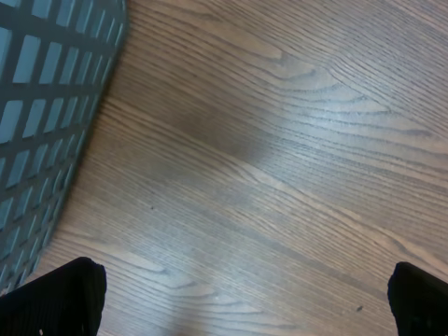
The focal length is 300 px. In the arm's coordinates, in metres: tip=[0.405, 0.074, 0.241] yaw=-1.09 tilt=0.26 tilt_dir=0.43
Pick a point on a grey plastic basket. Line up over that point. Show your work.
Grey plastic basket: at (32, 48)
Going straight down, the gripper lands at: (241, 155)
Gap right in the picture: about -0.113 m
Gap up in the picture: about 0.082 m
Picture right, in the arm's axes = (cos(yaw), sin(yaw)) = (cos(-1.09), sin(-1.09)) = (0.462, -0.887)
Picture up, in the arm's axes = (-sin(yaw), cos(yaw)) = (0.887, 0.462)
Move = gap right * picture right + gap up * picture up = -0.113 * (0.462, -0.887) + 0.082 * (0.887, 0.462) = (0.021, 0.138) m
Goal = tip + move = (0.405, 0.074) + (0.021, 0.138) = (0.426, 0.212) m
Length of the move = sqrt(0.021^2 + 0.138^2) = 0.140 m
Already lined up (within 0.02 m)? 0.140 >= 0.02, so no
